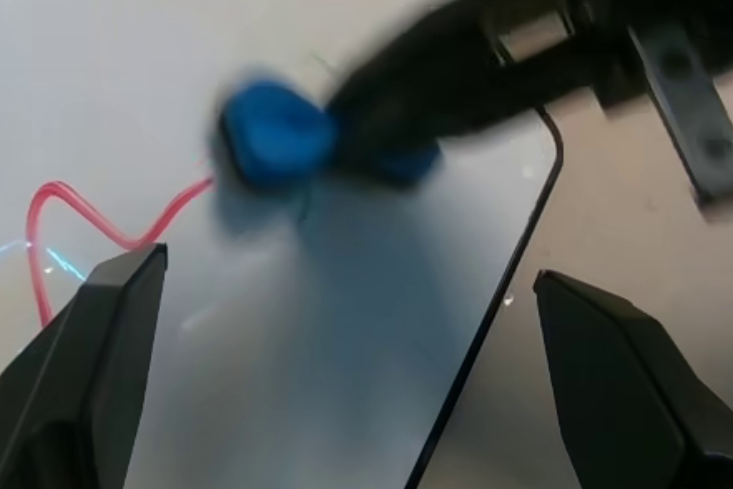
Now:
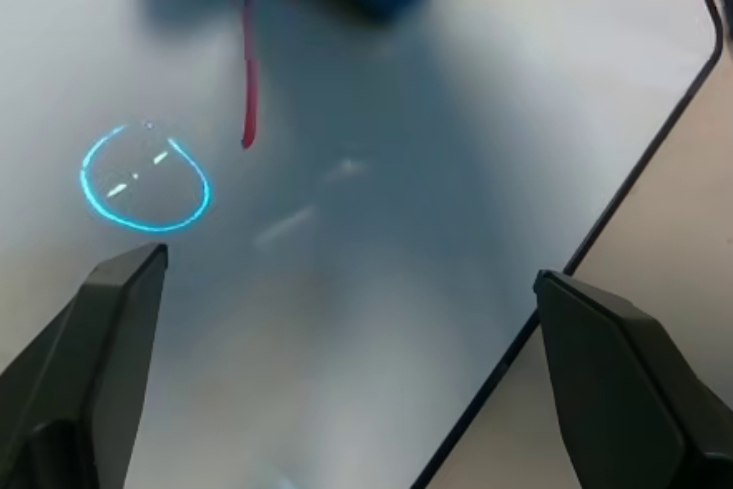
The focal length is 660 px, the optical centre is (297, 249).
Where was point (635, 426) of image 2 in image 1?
on the gripper
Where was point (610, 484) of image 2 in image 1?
on the gripper
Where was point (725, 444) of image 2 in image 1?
on the gripper
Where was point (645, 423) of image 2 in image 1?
on the gripper
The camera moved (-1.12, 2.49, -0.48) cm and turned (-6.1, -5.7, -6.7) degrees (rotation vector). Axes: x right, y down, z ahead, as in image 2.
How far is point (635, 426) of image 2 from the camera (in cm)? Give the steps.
Same point in image 1: it moves with the camera, so can't triangulate
Estimated depth ~ 8.9 cm
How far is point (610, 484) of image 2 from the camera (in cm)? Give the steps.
Same point in image 1: it moves with the camera, so can't triangulate
Estimated depth ~ 9.4 cm
